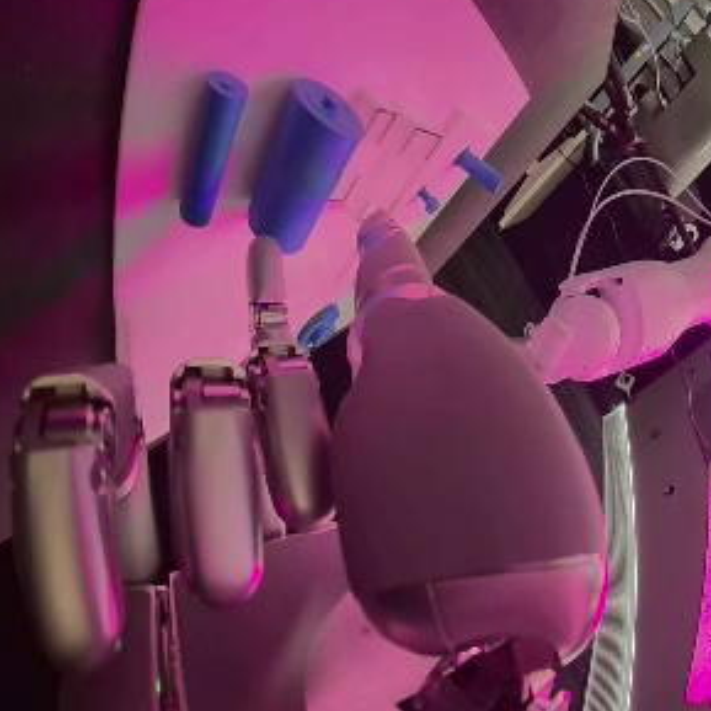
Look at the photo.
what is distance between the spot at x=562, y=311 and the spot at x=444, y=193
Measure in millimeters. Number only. 187
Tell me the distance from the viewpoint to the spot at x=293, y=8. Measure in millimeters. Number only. 88
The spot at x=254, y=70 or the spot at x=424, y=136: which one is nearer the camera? spot at x=254, y=70
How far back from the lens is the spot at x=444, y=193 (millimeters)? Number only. 364
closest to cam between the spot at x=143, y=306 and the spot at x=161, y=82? spot at x=161, y=82
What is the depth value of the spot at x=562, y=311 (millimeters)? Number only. 365
